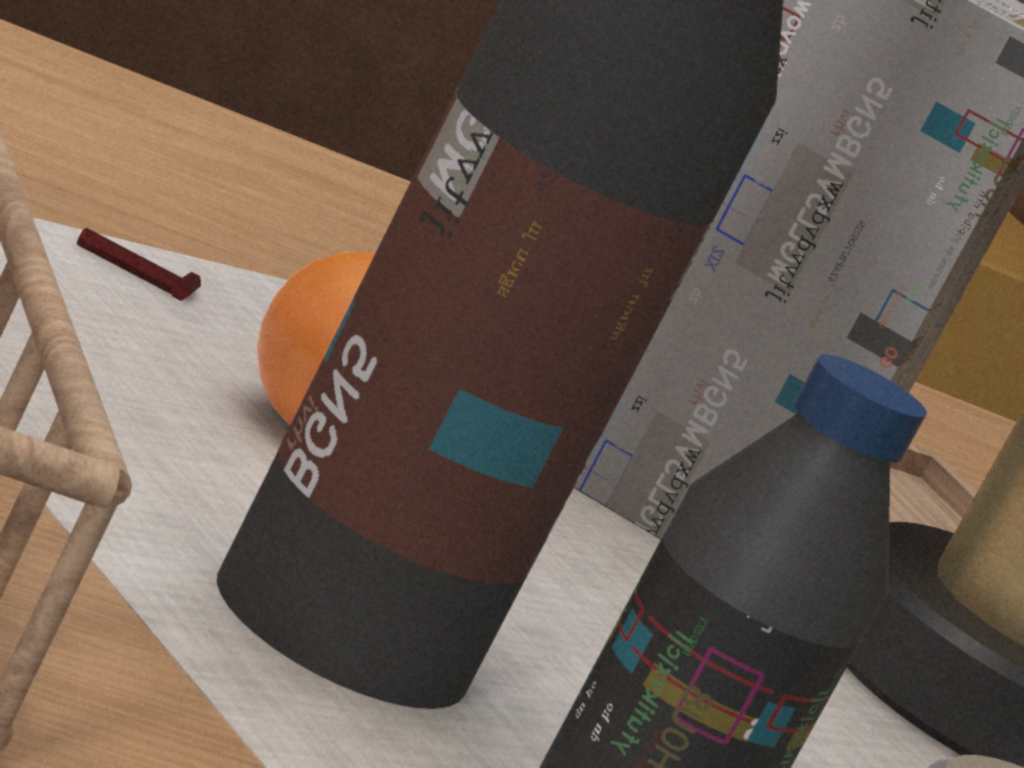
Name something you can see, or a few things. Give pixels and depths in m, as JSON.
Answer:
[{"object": "bottle", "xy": [753, 592], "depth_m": 0.831}]

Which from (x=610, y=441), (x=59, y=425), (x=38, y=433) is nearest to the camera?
(x=59, y=425)

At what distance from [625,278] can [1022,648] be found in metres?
0.287

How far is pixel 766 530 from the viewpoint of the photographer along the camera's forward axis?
0.831 m

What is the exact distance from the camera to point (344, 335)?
35.86 inches

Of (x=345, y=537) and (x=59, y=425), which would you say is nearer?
(x=59, y=425)

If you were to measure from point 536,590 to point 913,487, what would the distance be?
347 millimetres

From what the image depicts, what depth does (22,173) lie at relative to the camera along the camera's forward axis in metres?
1.201

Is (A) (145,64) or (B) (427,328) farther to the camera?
(A) (145,64)

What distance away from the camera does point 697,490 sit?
84.9cm

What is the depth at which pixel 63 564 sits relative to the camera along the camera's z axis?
756 millimetres

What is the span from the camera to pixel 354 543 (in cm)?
90.1

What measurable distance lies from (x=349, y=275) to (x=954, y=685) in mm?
233

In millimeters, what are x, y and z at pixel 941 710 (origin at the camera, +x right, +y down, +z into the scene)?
(137, 104, 1095)

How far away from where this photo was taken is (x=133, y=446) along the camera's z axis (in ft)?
3.289

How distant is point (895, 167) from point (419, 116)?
262.4 centimetres

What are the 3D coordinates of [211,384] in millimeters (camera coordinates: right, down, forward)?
(-95, 0, 1086)

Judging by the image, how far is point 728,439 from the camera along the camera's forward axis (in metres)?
1.144
